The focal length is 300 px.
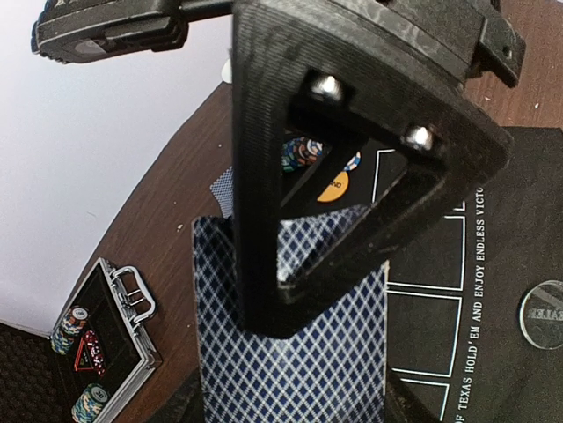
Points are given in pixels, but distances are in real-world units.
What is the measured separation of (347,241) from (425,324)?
207mm

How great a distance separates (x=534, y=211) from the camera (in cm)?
21.8

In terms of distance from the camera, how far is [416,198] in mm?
63

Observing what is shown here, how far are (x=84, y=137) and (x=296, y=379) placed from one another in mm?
506

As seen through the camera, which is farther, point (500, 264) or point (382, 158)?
point (382, 158)

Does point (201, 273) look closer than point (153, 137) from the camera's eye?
Yes

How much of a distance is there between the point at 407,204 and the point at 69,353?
1.833ft

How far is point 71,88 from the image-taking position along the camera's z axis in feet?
1.131

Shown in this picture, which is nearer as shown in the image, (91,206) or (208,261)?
(208,261)

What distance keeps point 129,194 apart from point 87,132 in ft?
0.478

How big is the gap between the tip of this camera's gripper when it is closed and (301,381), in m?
0.026

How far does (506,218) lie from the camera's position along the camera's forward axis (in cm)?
23.1

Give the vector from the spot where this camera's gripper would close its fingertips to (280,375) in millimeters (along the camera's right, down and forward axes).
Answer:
(-4, -12, -23)

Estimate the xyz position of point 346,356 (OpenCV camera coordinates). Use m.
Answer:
(0.015, 0.036, 0.071)

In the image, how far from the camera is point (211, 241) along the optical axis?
0.254 feet

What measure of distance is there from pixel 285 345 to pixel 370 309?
0.081 ft

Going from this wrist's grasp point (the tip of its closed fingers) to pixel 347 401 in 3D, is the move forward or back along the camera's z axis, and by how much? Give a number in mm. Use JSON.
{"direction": "back", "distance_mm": 29}

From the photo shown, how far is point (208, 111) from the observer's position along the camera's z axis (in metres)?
0.497

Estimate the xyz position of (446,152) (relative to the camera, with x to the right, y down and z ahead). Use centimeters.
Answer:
(3.2, -1.4, 5.4)

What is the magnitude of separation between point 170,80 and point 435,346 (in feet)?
1.813

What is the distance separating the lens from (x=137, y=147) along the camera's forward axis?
0.478 m

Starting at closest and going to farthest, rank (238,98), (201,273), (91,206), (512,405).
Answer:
(238,98) < (201,273) < (512,405) < (91,206)

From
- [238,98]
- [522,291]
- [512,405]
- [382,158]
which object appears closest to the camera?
[238,98]

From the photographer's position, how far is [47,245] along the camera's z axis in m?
0.412

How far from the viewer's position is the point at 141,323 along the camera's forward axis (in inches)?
12.87

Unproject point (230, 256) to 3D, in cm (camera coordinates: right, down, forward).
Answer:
(-1.6, 1.0, 7.8)

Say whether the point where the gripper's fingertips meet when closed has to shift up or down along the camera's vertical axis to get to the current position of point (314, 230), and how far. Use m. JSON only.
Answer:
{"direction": "up", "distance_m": 0.050}
